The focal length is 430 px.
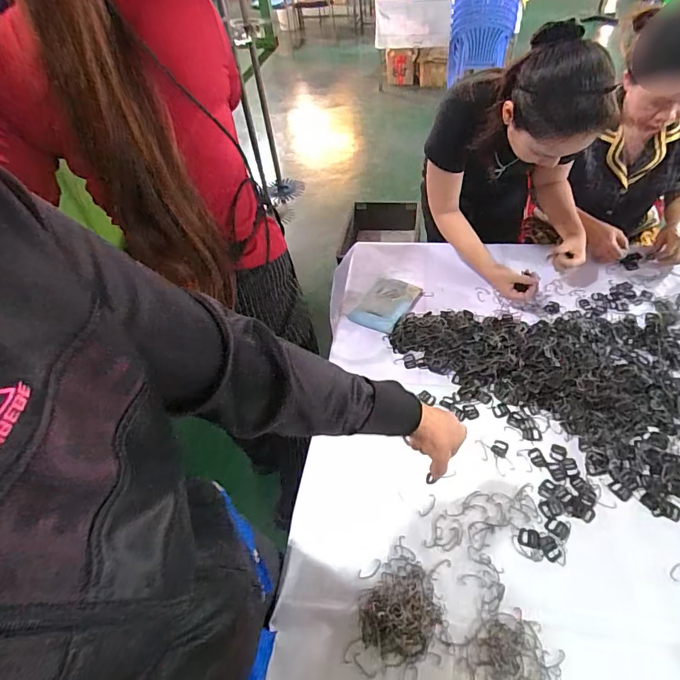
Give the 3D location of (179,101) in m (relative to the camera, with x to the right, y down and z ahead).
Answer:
(-0.225, -0.343, 0.617)

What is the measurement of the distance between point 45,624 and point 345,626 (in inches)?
20.60

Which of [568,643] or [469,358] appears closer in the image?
[568,643]

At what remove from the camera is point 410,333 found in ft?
3.17

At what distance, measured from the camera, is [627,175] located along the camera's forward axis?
111.1 cm

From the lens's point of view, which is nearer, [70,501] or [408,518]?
[70,501]

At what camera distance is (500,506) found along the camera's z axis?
2.323ft

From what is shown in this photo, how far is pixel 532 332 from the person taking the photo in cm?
93.6

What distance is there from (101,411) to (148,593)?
0.329 ft

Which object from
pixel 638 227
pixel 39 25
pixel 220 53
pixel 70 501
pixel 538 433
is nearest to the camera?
pixel 70 501

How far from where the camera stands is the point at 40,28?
563 millimetres

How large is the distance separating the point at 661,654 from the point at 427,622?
30.2 cm

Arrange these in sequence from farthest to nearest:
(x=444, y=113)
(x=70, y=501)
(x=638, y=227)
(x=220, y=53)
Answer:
(x=638, y=227) → (x=444, y=113) → (x=220, y=53) → (x=70, y=501)

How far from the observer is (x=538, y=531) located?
675 millimetres

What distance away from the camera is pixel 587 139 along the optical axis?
27.24 inches

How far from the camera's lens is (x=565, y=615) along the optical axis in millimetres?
600

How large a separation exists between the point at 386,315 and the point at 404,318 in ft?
0.14

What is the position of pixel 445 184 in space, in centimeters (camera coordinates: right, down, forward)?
(25.9, -37.9, 99.3)

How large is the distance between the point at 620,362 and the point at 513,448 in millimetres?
322

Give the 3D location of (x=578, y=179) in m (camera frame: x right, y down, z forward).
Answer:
(0.697, -0.470, 1.159)

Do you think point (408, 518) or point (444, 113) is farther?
point (444, 113)

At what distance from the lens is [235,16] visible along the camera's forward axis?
1470mm

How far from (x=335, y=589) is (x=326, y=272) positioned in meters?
1.89
